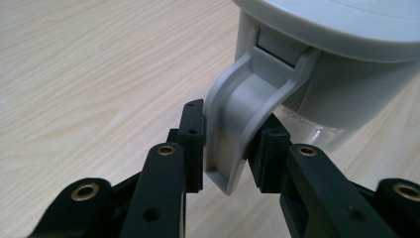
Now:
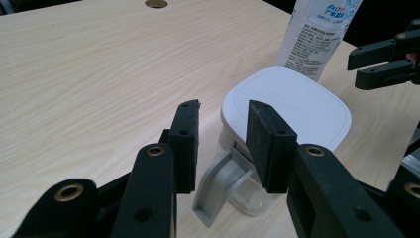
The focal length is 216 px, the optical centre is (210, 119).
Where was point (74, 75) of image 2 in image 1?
[73, 31]
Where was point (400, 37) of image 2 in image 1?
out of view
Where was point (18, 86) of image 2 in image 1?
[12, 48]
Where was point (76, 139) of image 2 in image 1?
[73, 100]
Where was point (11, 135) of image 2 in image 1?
[2, 100]
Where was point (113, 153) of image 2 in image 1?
[116, 113]
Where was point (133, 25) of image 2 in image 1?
out of view
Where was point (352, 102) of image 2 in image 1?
out of view
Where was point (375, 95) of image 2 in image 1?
out of view
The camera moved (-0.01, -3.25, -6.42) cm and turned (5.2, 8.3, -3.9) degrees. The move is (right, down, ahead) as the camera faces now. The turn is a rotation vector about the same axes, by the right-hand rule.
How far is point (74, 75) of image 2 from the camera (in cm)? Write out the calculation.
Match in image 1: (73, 31)
Lens distortion: small
With the camera's turn undone = (73, 31) rotated by (-5.2, -8.3, 3.9) degrees = (37, 34)
Disparity in y = 34 - 75 = -41 px
Pixels from centre = 34 - 119 = -85 px
Depth = (focal length × move down - pixels from centre × move ahead) / disparity = (216 × (-3.25) - (-85) × (-6.42)) / (-41) = (-702 - 545.7) / (-41) = -1247.7 / (-41) = 30.4 cm
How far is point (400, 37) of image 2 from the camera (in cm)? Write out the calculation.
Match in image 1: out of view, so can't triangulate
Depth by eye ≈ 21.2 cm
